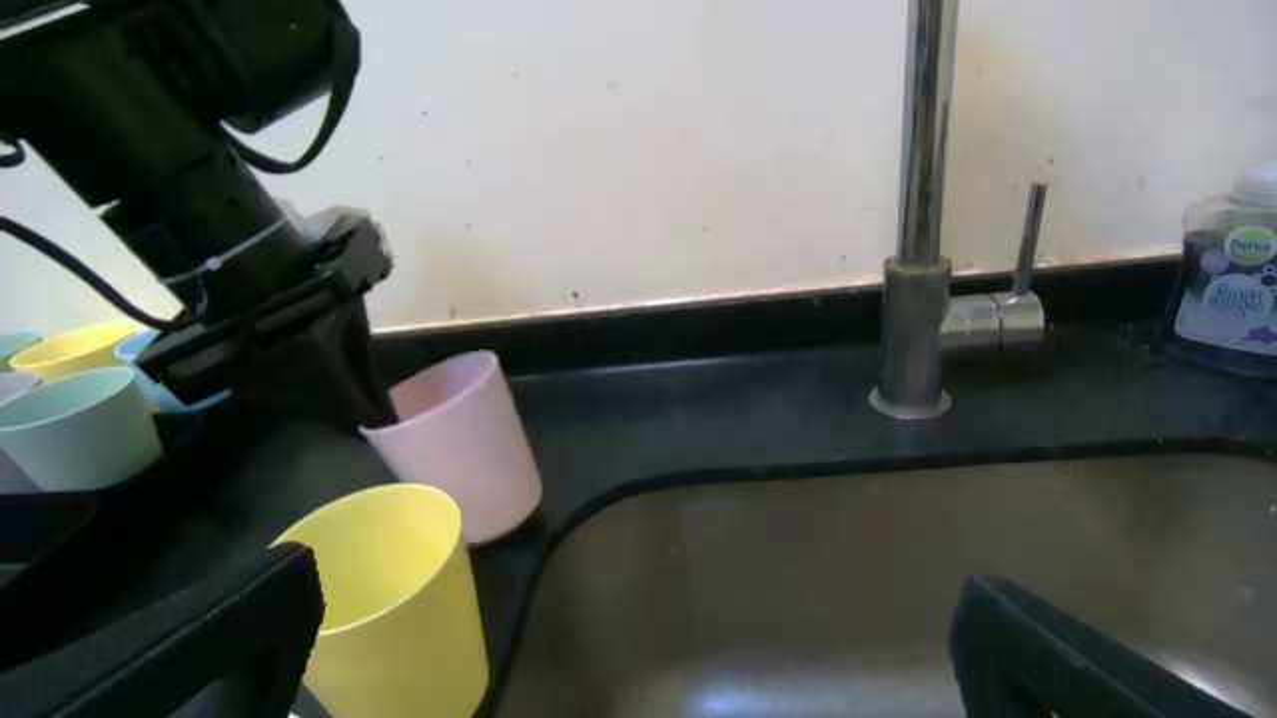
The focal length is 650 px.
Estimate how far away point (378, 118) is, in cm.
47.4
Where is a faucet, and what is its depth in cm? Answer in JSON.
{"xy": [932, 322], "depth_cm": 37.3}
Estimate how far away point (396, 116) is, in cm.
47.2
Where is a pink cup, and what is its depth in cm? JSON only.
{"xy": [453, 447], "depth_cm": 30.1}
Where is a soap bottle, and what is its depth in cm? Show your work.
Location: (1222, 320)
Opposite edges: (1220, 196), (1220, 367)
Size in pixels = 367 - 196 = 171 px
Physical size ≈ 10.6 cm
Distance = focal length * physical size / size in pixels = 650 * 10.6 / 171 = 40.3 cm
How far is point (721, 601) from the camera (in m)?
0.33
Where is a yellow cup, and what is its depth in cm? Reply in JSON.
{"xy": [72, 352], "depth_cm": 53.7}
